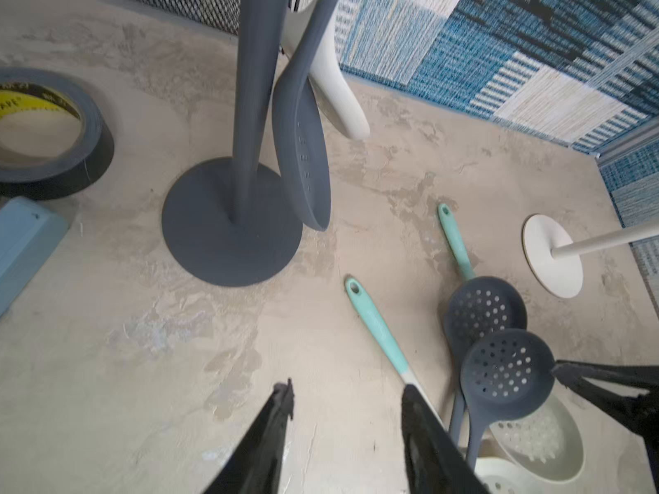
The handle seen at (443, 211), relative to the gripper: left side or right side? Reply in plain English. Confirmed: right.
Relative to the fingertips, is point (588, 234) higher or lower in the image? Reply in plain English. Point (588, 234) is higher in the image.
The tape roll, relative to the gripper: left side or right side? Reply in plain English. Confirmed: left.
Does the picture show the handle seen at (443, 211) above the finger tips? Yes.
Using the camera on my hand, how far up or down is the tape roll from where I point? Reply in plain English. That's 0.034m up, gripper frame.
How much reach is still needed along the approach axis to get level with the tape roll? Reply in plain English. Something like 0.167m.
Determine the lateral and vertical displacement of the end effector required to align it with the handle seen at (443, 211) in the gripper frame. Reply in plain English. Shift 0.146m right and 0.064m down.
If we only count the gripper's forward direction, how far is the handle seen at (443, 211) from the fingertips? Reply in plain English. The handle seen at (443, 211) is 0.327m ahead.
